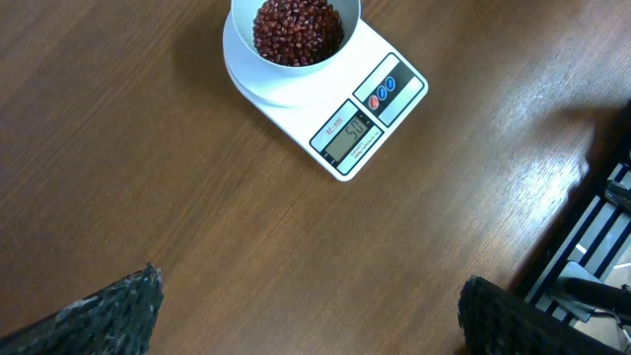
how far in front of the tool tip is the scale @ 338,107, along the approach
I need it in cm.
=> Approximately 28.0cm.
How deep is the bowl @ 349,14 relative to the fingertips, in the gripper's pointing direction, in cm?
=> Approximately 28.4cm.
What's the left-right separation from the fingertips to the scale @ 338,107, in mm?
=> 25mm to the right.
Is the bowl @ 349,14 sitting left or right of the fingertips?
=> Right.
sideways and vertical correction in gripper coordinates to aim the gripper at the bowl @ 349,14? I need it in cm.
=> 3.3cm to the right, 7.9cm up.
